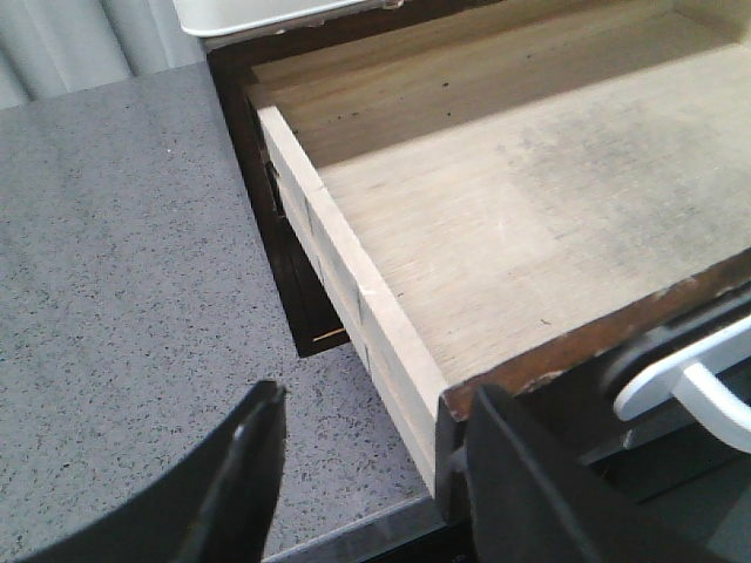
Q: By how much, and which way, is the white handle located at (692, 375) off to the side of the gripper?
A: 3.7 in right
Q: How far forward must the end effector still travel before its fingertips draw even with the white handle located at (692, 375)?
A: 1.9 in
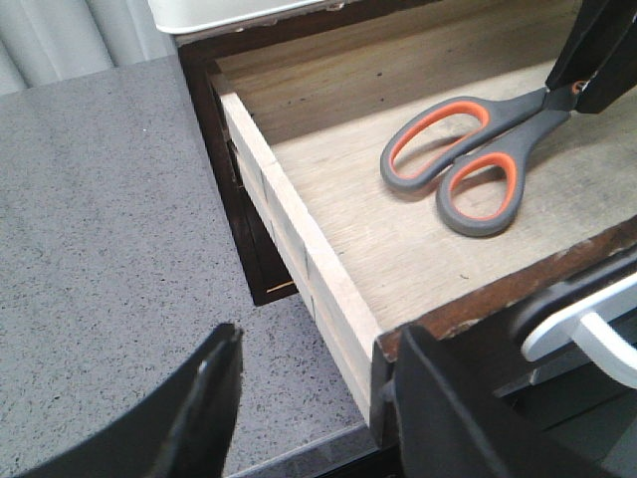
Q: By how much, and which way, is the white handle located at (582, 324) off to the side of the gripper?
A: 3.6 in right
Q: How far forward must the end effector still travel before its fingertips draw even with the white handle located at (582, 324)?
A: 1.8 in
